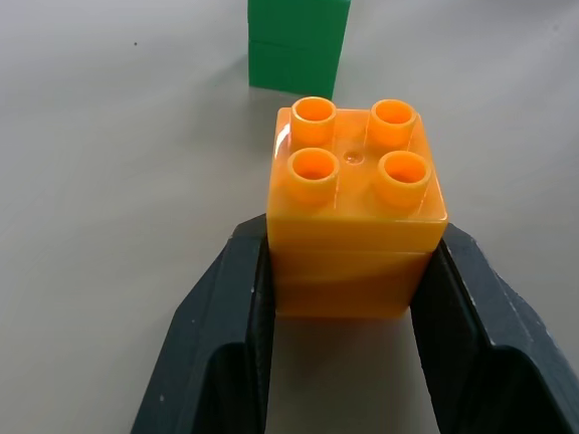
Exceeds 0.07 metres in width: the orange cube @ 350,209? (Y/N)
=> N.
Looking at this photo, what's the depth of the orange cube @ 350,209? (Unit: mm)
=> Somewhere near 71 millimetres.
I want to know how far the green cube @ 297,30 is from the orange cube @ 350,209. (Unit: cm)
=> My estimate is 8.3 centimetres.
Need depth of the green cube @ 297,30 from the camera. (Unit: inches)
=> I'd say 5.1 inches.
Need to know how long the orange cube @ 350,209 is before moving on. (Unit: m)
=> It measures roughly 0.046 metres.
